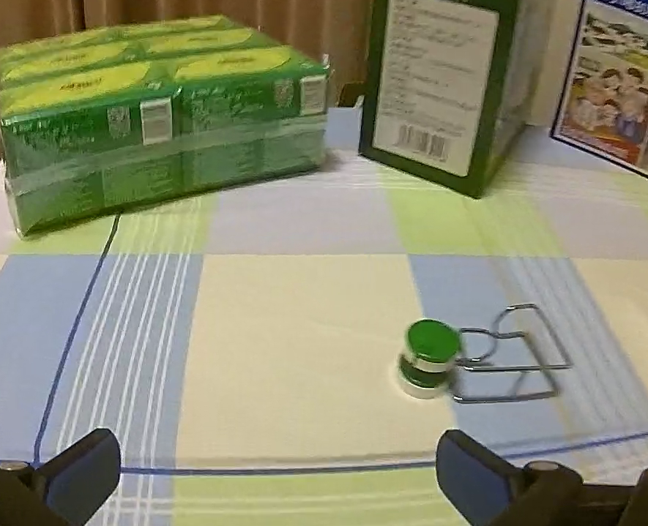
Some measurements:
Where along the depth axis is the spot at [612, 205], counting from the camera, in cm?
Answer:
50.9 cm
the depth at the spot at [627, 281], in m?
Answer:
0.404 m
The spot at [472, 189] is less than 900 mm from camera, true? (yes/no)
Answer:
Yes
